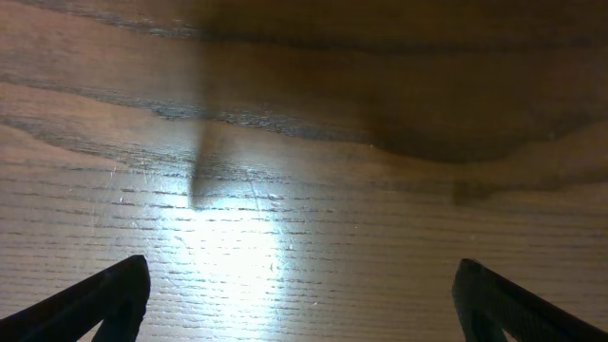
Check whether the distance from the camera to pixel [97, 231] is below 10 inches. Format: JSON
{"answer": true}
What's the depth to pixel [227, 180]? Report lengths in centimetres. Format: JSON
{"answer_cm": 11.5}
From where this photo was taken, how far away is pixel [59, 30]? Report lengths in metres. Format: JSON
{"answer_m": 0.095}
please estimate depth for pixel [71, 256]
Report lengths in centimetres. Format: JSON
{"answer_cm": 12.6}
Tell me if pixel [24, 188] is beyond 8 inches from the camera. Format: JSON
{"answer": false}
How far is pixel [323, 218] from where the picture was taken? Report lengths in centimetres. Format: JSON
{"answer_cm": 12.0}
